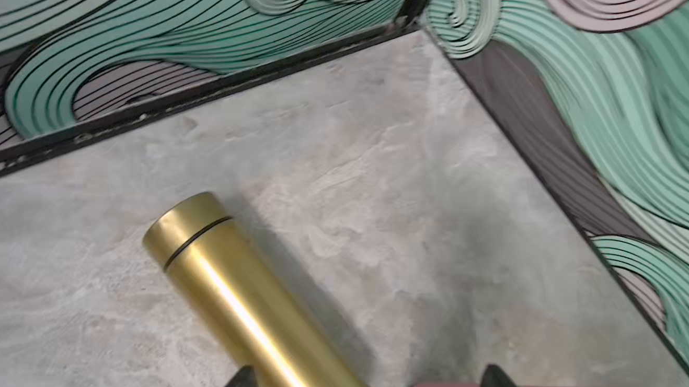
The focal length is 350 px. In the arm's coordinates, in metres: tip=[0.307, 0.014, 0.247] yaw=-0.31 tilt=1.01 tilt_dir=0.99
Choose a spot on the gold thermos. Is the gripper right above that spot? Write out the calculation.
Gold thermos: at (264, 330)
Where the gripper would land: (253, 377)
Error right in the picture: about -0.004 m
Error up in the picture: about 0.028 m
Picture right, in the arm's axes = (cos(yaw), sin(yaw)) = (cos(-0.31), sin(-0.31)) = (0.952, -0.305)
Picture up, in the arm's axes = (-sin(yaw), cos(yaw)) = (0.305, 0.952)
Move = error right * picture right + error up * picture up = -0.004 * (0.952, -0.305) + 0.028 * (0.305, 0.952) = (0.005, 0.028) m
Target = tip + move = (0.307, 0.014) + (0.005, 0.028) = (0.312, 0.042) m
Distance to move = sqrt(0.005^2 + 0.028^2) = 0.028 m
Lined up (within 0.02 m)? 0.028 >= 0.02, so no
